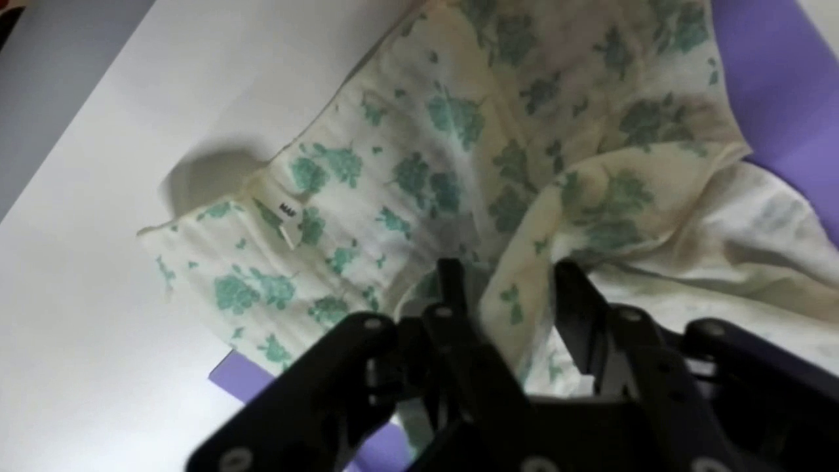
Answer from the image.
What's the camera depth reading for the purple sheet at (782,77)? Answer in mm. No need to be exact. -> The purple sheet at (782,77) sits 144 millimetres from the camera.
